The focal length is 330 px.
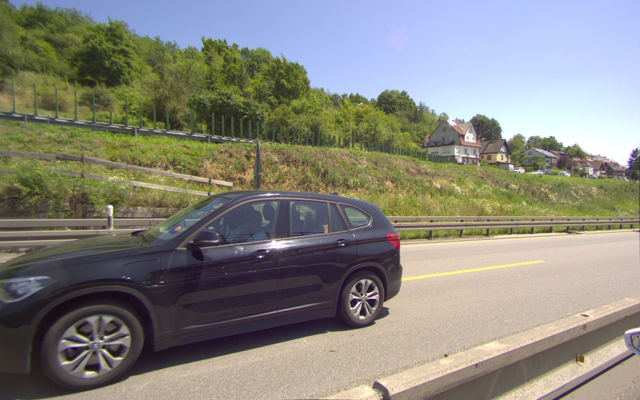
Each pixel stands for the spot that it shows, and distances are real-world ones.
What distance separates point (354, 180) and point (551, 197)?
3316 centimetres

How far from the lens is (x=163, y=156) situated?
49.9ft

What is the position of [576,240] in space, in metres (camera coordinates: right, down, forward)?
(10.50, 1.53, 13.58)

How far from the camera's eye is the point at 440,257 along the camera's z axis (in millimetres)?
8609

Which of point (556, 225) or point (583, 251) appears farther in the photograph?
point (556, 225)

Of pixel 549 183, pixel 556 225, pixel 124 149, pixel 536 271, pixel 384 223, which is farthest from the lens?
pixel 549 183

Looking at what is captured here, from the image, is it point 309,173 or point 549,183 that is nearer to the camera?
point 309,173

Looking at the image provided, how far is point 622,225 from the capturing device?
23689mm

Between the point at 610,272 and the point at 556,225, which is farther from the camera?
the point at 556,225

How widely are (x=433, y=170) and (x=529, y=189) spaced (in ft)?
61.2

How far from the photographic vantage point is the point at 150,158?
14.7 metres

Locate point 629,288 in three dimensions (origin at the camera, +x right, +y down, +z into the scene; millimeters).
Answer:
(5650, 1516, 6033)

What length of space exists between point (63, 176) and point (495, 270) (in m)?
11.3

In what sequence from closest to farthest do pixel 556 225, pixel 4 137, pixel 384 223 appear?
pixel 384 223 → pixel 4 137 → pixel 556 225

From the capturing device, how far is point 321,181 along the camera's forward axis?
19.7 metres

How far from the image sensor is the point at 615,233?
17659mm

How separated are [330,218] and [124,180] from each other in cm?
832

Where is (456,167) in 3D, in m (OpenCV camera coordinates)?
(14.70, -3.68, 36.08)

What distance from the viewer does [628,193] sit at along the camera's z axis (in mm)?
71415

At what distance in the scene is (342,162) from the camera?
2259cm

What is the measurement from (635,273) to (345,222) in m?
7.63

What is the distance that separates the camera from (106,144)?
1421 cm

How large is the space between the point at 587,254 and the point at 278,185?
1177 cm
